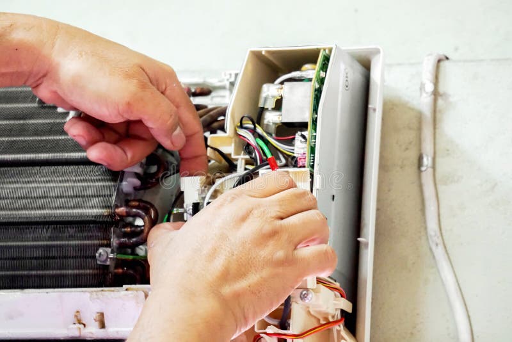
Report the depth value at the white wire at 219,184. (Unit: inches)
22.5 in, roughly.

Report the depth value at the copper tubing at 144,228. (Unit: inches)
23.0 in, roughly.

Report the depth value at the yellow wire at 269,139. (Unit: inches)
23.0 in, roughly.

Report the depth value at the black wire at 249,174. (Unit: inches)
22.2 in, roughly.

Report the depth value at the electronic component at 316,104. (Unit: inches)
22.6 in, roughly.

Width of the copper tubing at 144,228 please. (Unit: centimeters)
Around 2.9 cm, I'd say.

